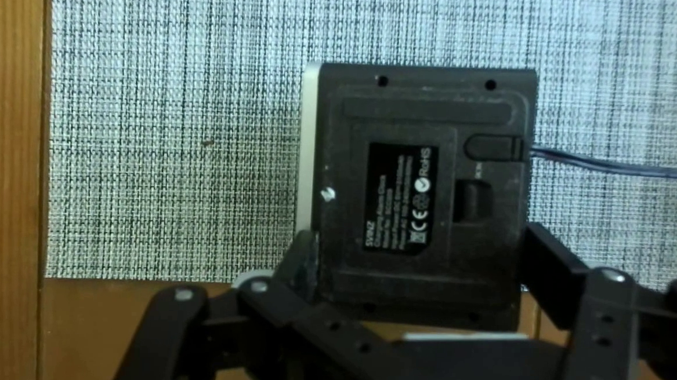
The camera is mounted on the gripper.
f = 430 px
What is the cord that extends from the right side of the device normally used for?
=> Supplying electrical power
What depth does the camera see the alarm clock at (x=413, y=192) at, in meters? Round it. Tell me briefly.
=> 0.15 meters or so.
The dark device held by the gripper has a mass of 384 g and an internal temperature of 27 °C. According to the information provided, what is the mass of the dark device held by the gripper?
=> 384 g
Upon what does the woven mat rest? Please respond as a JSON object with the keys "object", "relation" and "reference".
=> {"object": "woven mat", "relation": "on", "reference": "brown surface"}
The surface at (x=394, y=57) or the surface at (x=494, y=214): which one is nearer the camera? Tell me briefly.
=> The closer one is the surface at (x=494, y=214).
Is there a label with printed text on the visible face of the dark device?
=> Yes, a label with printed text is present on it.
